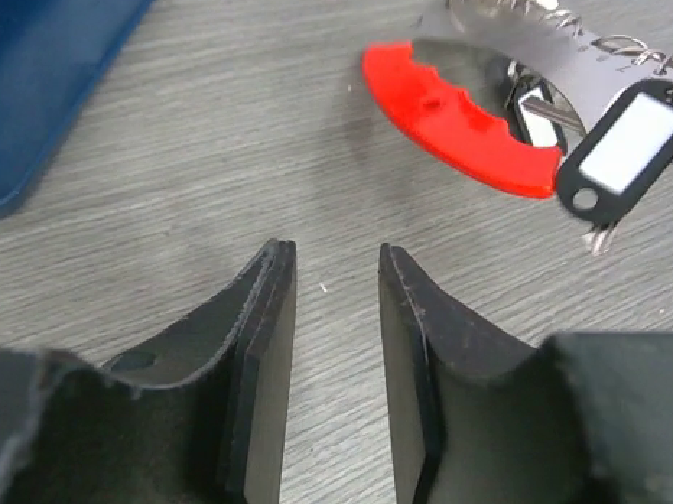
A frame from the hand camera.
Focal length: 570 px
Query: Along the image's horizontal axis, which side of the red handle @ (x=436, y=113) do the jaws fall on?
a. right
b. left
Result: b
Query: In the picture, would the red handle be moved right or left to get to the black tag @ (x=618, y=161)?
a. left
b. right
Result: b
